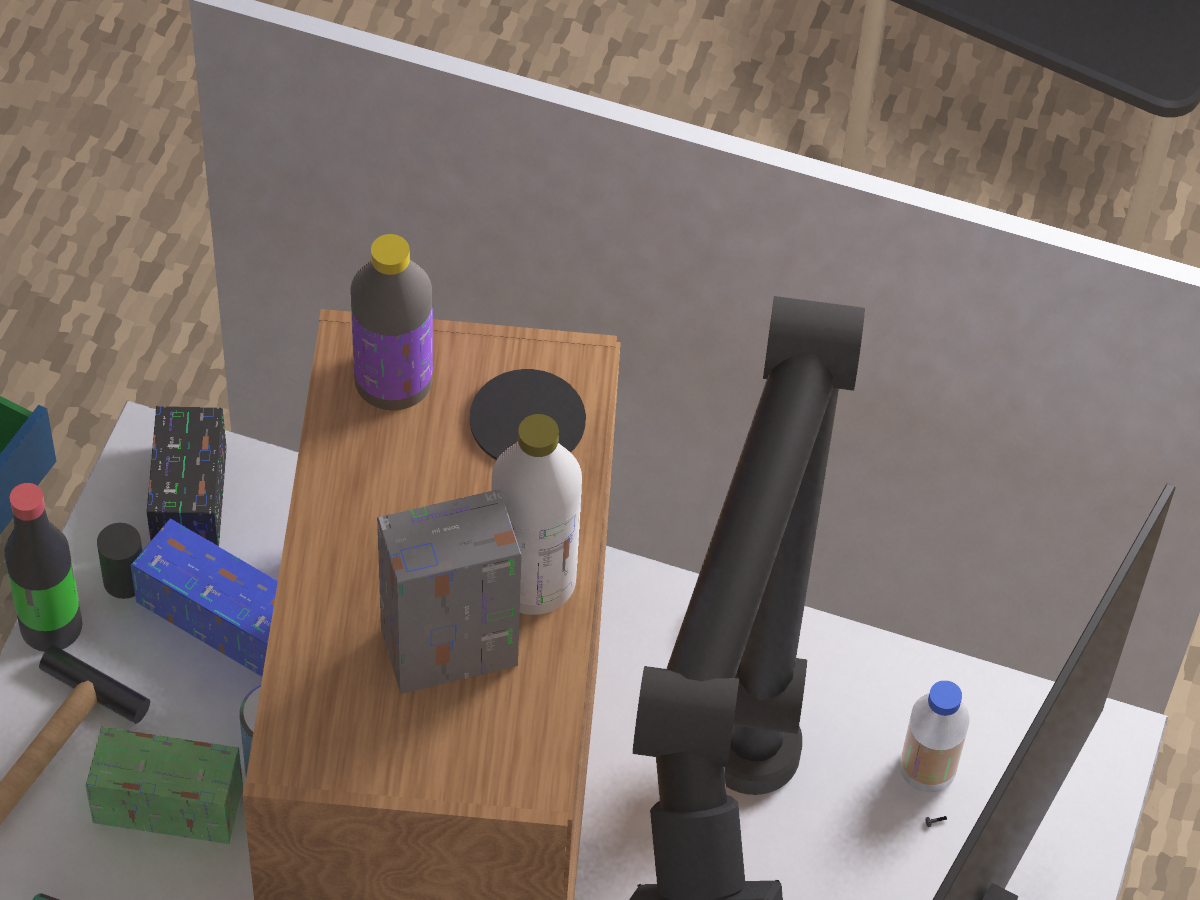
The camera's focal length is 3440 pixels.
[INFO] farthest of the spot at (800, 318) and the spot at (114, 566): The spot at (114, 566).
[INFO] distance from camera to the bottle at (542, 512): 2.59 metres.
[INFO] Distance (the box at (207, 593), the bottle at (542, 512)): 0.75 metres.
[INFO] the spot at (58, 520) compared to the box at (207, 593), nearer: The box at (207, 593).
[INFO] sensor-to-spot at (1027, 223) distance: 3.20 metres.
